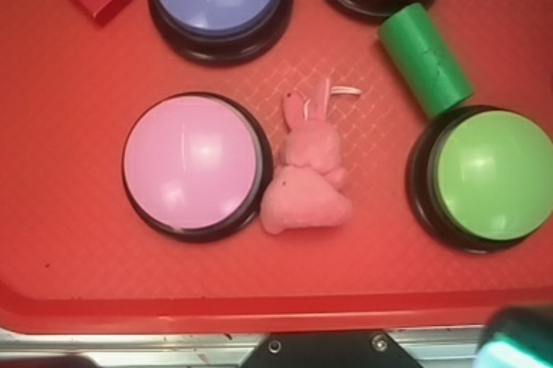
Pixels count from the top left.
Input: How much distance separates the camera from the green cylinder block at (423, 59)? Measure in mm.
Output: approx. 259 mm
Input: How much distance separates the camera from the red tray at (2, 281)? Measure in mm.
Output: approx. 271 mm
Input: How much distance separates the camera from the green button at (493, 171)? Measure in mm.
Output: approx. 251 mm
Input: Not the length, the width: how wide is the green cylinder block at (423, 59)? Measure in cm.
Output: approx. 2.8 cm
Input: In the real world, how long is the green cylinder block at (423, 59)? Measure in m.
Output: approx. 0.061 m
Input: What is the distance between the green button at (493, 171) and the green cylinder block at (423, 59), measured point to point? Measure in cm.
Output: approx. 7.2 cm
